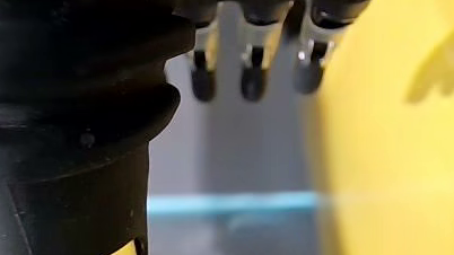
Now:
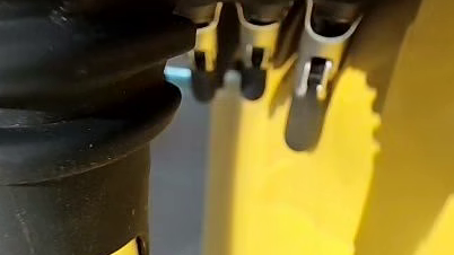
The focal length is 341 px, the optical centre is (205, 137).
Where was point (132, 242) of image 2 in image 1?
on the gripper
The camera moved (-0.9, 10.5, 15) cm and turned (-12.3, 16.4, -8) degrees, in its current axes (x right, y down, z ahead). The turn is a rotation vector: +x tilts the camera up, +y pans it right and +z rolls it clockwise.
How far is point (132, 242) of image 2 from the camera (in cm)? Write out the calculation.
Match in image 1: it moves with the camera, so can't triangulate
Depth by eye ≈ 6.8 cm
